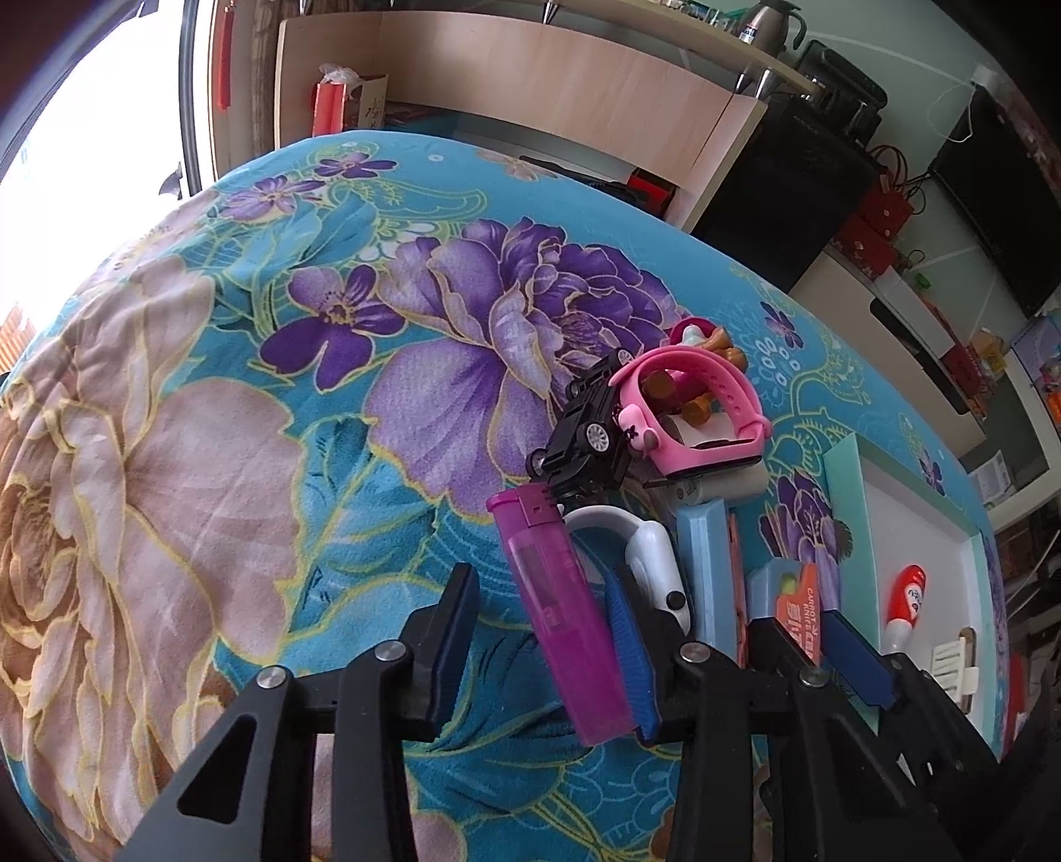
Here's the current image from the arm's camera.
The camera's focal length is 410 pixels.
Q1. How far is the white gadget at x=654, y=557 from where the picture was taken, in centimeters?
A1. 12.1 cm

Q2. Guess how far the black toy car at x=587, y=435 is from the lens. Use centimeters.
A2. 13.1 cm

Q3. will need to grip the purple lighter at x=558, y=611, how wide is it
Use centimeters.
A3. 1.9 cm

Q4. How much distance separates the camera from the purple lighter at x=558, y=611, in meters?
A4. 0.106 m

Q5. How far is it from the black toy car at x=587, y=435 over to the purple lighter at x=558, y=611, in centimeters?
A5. 5.7 cm

